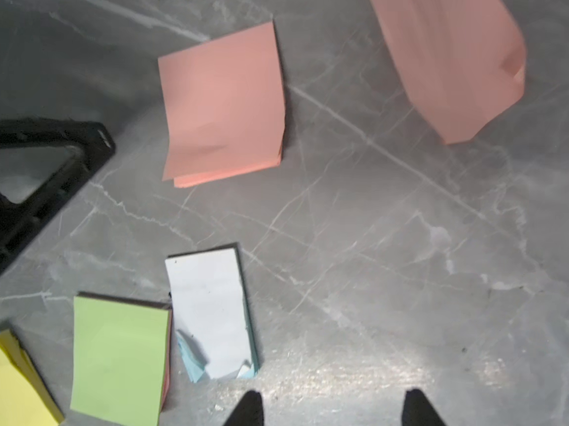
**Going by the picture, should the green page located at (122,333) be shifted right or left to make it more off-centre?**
left

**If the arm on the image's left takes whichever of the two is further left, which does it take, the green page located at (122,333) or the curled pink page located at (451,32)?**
the green page

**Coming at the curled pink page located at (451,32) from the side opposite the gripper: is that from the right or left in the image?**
right

